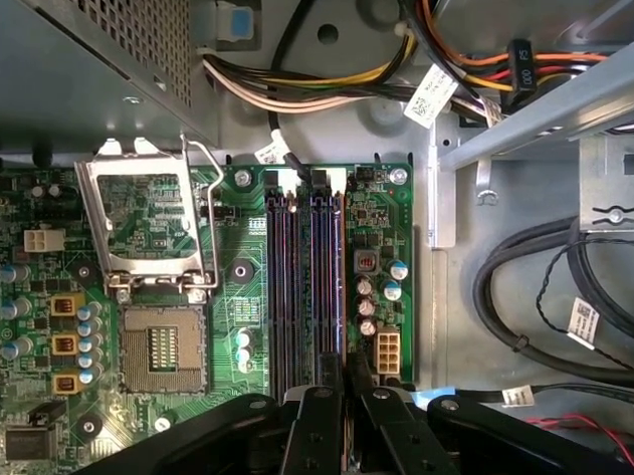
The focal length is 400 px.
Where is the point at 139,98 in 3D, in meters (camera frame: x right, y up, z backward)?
(-0.053, 0.041, -0.118)

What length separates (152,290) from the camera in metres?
0.185

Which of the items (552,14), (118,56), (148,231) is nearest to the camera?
(118,56)

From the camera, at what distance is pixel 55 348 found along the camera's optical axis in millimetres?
180

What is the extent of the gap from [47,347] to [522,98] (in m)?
0.241

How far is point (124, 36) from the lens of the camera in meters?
0.101

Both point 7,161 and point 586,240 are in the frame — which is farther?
point 7,161

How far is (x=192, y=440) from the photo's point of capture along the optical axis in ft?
0.283

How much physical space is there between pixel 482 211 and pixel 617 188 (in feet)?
0.206

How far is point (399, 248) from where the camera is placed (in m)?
0.185

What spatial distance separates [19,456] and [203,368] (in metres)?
0.099

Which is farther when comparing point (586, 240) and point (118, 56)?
point (586, 240)

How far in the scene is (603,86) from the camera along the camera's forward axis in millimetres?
77

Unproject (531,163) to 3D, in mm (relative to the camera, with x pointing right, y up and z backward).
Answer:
(106, 37, -197)

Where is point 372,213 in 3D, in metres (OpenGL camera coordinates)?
(0.026, 0.011, -0.185)

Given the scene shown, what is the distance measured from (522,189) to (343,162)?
0.298 feet

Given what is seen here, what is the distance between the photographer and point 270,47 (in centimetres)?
19.3

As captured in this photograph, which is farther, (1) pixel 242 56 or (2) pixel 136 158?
(1) pixel 242 56

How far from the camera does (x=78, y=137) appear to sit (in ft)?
0.533

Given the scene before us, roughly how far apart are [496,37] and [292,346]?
0.508 ft

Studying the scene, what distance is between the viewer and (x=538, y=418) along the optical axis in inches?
7.69

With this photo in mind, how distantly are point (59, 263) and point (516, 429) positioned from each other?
197 millimetres

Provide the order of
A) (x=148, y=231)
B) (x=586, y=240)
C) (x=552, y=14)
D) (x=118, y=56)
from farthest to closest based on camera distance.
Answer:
(x=148, y=231), (x=586, y=240), (x=552, y=14), (x=118, y=56)
